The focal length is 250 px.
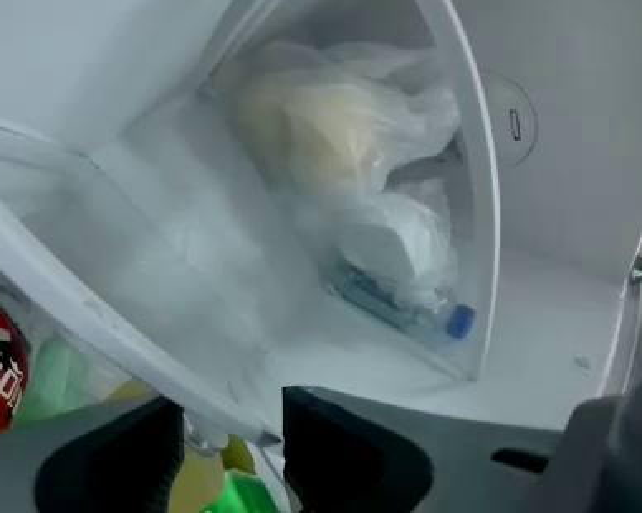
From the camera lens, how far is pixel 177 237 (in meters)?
0.29

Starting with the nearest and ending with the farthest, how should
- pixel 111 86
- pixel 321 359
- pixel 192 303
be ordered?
pixel 111 86 < pixel 192 303 < pixel 321 359

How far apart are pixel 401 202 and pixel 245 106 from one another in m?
0.19

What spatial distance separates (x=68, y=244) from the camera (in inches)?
7.66

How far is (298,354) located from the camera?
400 mm

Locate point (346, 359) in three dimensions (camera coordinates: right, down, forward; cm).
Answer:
(4.3, 15.2, 36.6)

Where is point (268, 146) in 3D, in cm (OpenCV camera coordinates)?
(-5.7, -13.3, 28.4)

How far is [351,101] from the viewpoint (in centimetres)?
20.2

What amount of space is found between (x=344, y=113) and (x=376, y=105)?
0.124 feet

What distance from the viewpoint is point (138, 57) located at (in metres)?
0.11

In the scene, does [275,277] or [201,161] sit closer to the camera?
[201,161]

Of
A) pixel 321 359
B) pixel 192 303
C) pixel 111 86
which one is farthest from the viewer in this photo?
pixel 321 359

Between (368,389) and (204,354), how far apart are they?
9.91 inches

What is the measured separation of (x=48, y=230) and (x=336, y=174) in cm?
33.1

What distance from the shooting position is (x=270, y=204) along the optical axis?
1.204 feet

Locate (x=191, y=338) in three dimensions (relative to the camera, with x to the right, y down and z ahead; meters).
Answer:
(-0.191, 0.127, 0.329)

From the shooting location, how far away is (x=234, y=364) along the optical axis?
0.39m

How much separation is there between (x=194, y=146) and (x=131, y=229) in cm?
13.5

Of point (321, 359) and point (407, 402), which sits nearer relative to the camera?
point (407, 402)

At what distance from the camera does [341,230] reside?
12.02 inches

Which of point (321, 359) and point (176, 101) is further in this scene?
point (321, 359)

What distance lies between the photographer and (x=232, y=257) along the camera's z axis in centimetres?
34.6

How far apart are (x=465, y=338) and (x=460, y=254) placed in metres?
0.16
